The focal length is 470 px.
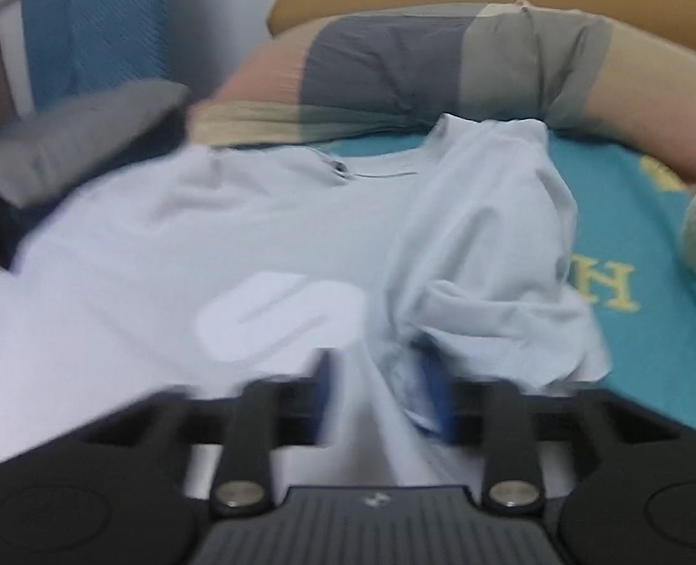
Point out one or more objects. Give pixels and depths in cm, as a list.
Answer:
- T-shirt [472, 248]: 16.3 cm
- teal sheet [655, 324]: 20.7 cm
- logo [283, 324]: 23.5 cm

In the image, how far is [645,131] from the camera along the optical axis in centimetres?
34.8

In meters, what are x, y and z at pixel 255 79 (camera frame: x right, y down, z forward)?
(-0.103, -0.218, 0.469)

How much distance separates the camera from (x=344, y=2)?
2.202 ft

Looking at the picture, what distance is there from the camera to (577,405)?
7.9 cm

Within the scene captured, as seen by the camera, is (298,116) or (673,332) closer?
(673,332)

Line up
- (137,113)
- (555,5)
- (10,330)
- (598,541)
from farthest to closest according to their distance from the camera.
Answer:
(137,113), (555,5), (10,330), (598,541)

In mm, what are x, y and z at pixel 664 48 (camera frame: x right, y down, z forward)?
(326, -238, 360)

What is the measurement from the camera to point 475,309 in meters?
0.142

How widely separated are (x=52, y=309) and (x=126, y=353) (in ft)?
0.300

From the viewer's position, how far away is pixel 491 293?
148 mm

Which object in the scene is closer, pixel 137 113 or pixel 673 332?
pixel 673 332

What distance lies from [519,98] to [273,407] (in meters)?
0.416

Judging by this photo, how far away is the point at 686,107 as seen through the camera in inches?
12.95

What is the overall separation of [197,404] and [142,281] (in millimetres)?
213

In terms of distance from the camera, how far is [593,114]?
1.221 ft

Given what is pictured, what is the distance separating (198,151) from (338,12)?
46.5 cm

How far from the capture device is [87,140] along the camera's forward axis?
637mm
